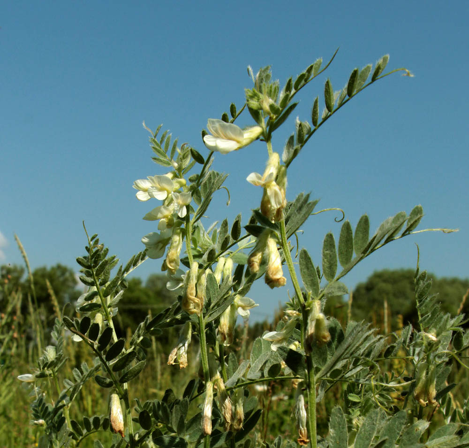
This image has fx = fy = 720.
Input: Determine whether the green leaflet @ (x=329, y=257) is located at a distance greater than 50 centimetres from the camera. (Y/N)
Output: N
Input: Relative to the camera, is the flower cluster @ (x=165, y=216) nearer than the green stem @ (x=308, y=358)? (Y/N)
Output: N
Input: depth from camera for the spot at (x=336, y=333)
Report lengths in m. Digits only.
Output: 0.303
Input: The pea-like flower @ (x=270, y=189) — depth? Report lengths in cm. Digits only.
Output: 28.8
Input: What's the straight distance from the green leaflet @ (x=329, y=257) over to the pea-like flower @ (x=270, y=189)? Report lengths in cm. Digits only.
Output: 4.0
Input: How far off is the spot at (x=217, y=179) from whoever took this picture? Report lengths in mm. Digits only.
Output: 349
